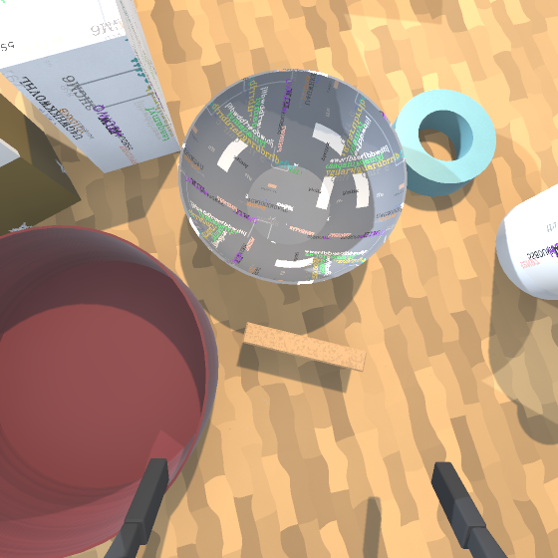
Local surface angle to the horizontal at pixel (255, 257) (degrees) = 53
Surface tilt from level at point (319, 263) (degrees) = 55
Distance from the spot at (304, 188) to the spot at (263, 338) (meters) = 0.095
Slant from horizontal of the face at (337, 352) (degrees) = 1
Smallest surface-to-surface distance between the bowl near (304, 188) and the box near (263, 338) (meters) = 0.025
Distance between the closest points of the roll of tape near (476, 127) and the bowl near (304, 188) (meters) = 0.022
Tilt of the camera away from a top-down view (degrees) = 9
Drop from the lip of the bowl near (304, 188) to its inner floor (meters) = 0.043
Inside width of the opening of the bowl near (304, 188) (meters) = 0.107
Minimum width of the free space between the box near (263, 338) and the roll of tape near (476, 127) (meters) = 0.103
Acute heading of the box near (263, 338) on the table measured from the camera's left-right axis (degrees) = 14
